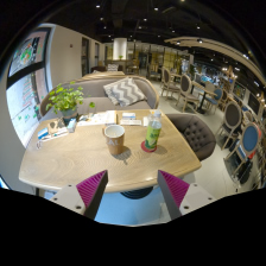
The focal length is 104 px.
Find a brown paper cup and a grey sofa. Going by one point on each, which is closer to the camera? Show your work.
Brown paper cup: pixel (114, 139), depth ≈ 42.7 cm
Grey sofa: pixel (96, 88), depth ≈ 149.4 cm
Compare the depths: 42.7 < 149.4
Answer: brown paper cup
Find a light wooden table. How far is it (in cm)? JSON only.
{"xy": [83, 159], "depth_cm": 46.2}
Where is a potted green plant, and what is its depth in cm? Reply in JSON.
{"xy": [67, 100], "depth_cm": 56.4}
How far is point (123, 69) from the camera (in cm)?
395.8
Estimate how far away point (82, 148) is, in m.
0.514
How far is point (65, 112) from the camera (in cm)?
61.8
